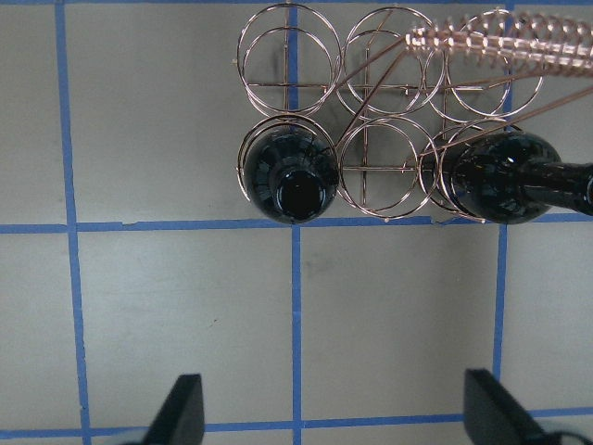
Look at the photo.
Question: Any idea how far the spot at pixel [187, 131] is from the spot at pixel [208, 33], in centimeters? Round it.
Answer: 10

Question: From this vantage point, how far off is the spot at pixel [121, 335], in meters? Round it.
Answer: 0.48

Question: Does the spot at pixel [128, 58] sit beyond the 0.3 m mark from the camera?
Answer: yes

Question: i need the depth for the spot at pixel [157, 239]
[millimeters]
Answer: 472

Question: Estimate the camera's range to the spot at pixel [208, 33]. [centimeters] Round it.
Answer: 45

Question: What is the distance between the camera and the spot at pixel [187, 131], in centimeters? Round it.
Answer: 46

